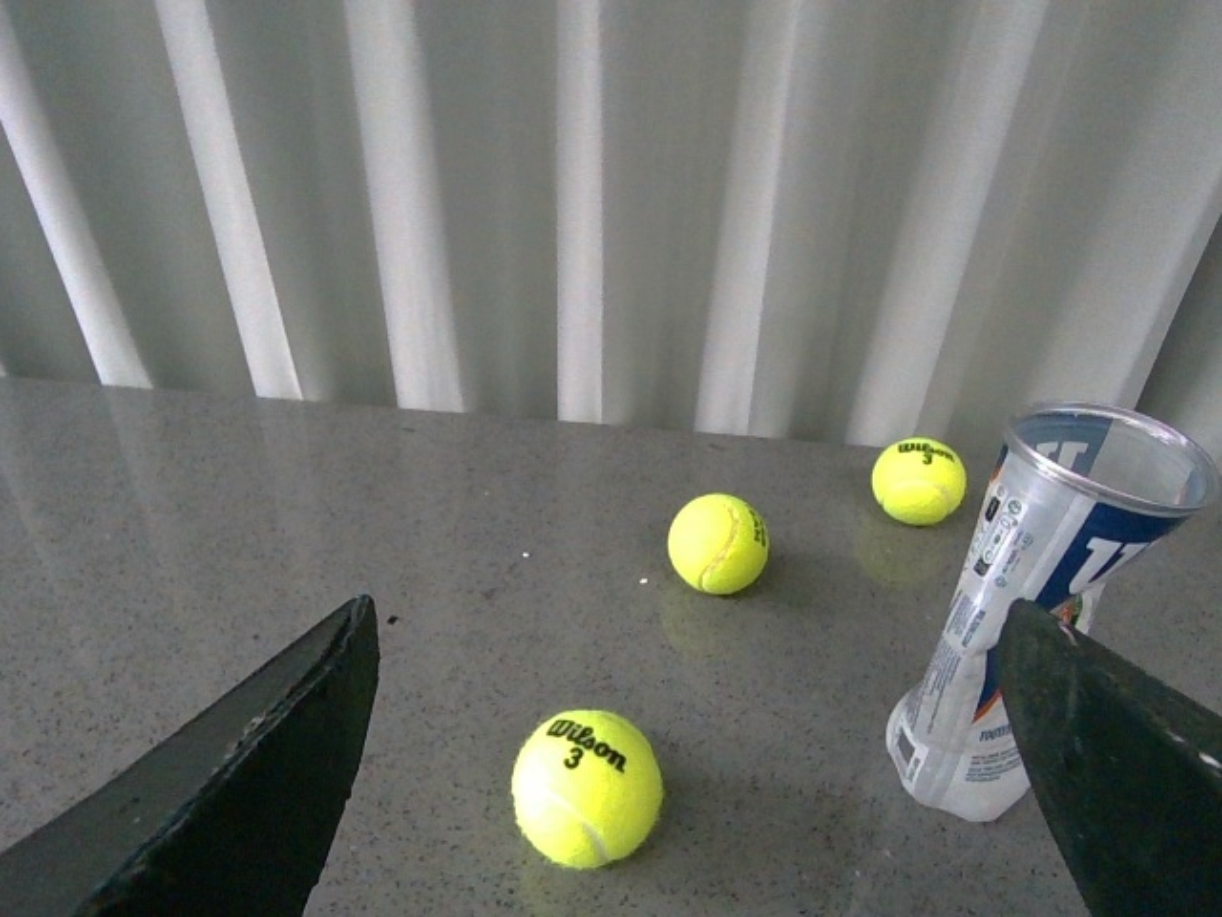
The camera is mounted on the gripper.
### Confirm or deny: the yellow-green ball at <919, 478> is wider than 150 millimetres. Return JSON.
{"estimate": false}

